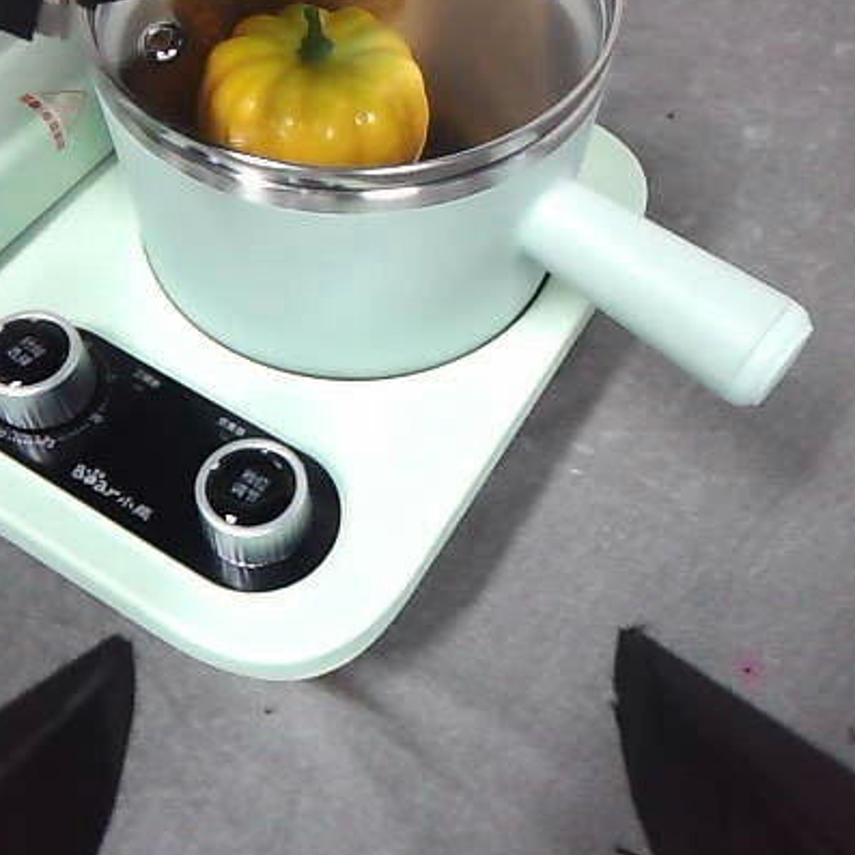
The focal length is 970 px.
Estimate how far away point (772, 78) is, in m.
0.49
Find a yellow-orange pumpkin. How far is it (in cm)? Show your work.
Pixel: (313, 95)
Edge pixels: (204, 81), (427, 90)
Size in the image = sqrt((427 - 204)^2 + (90 - 81)^2) = 223 px
True size ≈ 7.7 cm
Distance = focal length * true size / size in the image = 970 * 7.7 / 223 = 33.5 cm
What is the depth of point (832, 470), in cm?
37.3
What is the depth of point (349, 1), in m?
0.35
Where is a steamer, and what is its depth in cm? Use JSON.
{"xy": [375, 242], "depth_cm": 26.6}
